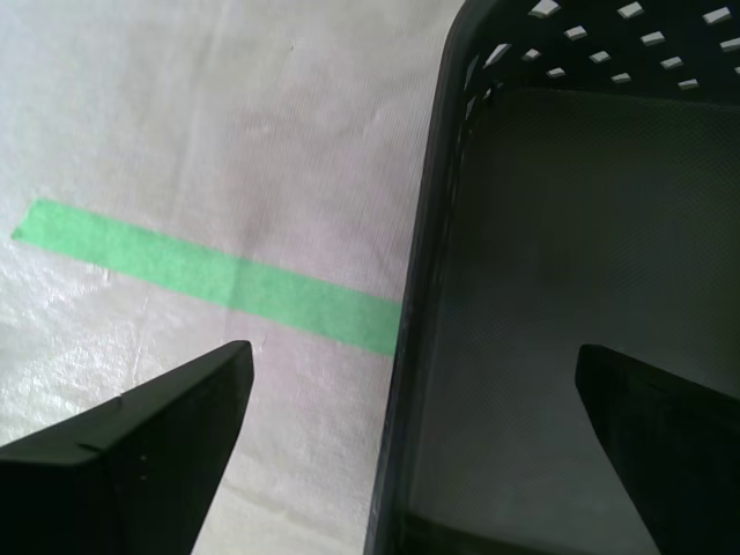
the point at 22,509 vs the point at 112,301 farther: The point at 112,301
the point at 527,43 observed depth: 0.12 m
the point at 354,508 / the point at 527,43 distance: 0.16 m
